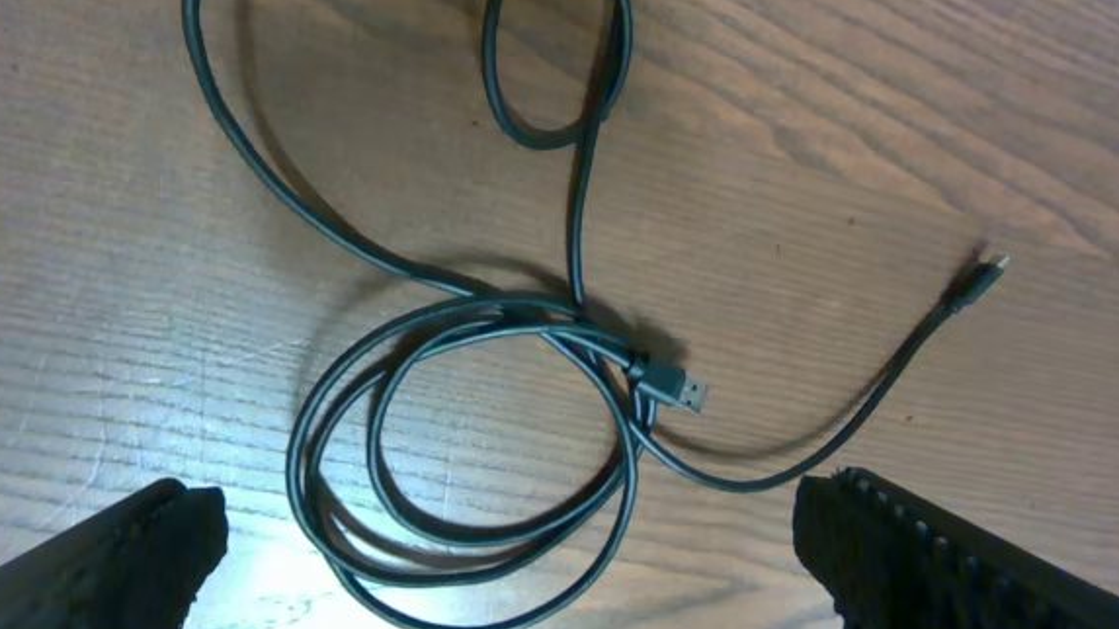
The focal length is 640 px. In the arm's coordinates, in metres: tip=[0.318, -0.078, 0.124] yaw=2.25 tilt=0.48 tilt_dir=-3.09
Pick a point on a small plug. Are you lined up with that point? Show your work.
Small plug: at (666, 383)
Spot straight below the gripper: (394, 352)
Offset right in the image ≈ 0.099 m
Offset up in the image ≈ -0.013 m
Image right, in the arm's axes = (cos(yaw), sin(yaw)) = (cos(2.25), sin(2.25)) = (-0.628, 0.778)
Image up, in the arm's axes = (-sin(yaw), cos(yaw)) = (-0.778, -0.628)
Move = offset right × image right + offset up × image up = 0.099 × (-0.628, 0.778) + (-0.013) × (-0.778, -0.628) = (-0.052, 0.085) m
New position = tip + move = (0.318, -0.078) + (-0.052, 0.085) = (0.266, 0.007) m
Distance to move = √((-0.052)² + 0.085²) = 0.100 m
Lined up (within 0.02 m)? 0.100 ≥ 0.02, so no
